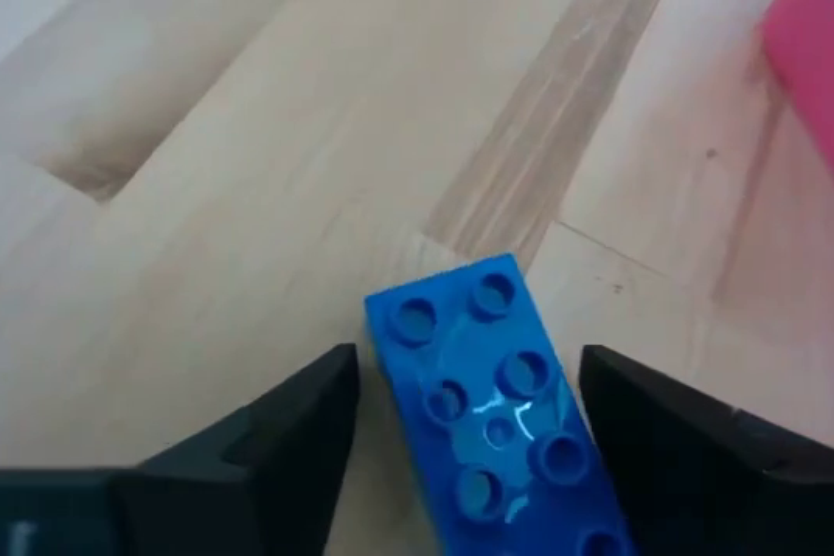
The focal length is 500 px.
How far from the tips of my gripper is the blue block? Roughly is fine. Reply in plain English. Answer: The separation between the fingertips and the blue block measures 1 inch.
